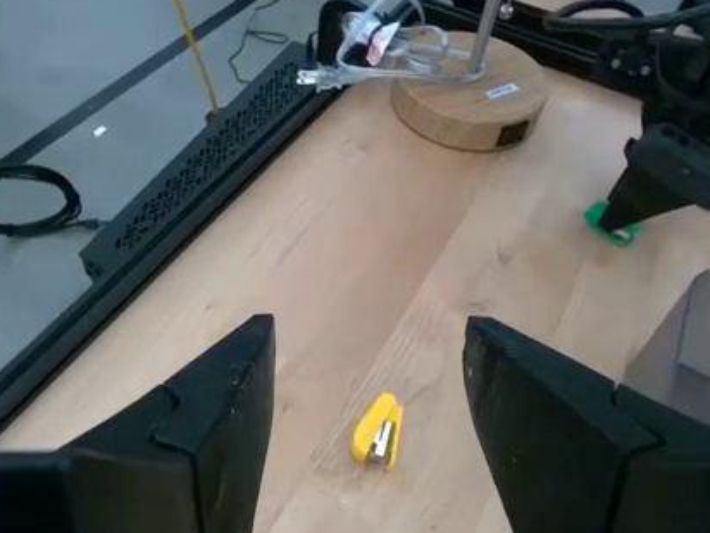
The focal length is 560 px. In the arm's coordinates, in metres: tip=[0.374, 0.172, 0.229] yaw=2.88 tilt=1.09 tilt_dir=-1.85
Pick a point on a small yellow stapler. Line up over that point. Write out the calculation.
Small yellow stapler: at (378, 433)
Where the gripper would land: below the picture
Offset right in the picture ≈ 0.034 m
Offset up in the picture ≈ 0.070 m
Picture right, in the arm's axes = (cos(yaw), sin(yaw)) = (cos(2.88), sin(2.88)) = (-0.966, 0.259)
Picture up, in the arm's axes = (-sin(yaw), cos(yaw)) = (-0.259, -0.966)
Move = offset right × picture right + offset up × picture up = 0.034 × (-0.966, 0.259) + 0.070 × (-0.259, -0.966) = (-0.051, -0.059) m
Goal = tip + move = (0.374, 0.172) + (-0.051, -0.059) = (0.323, 0.113) m
Distance to move = √((-0.051)² + (-0.059)²) = 0.078 m
Lined up before the move (within 0.02 m)? 0.078 ≥ 0.02, so no
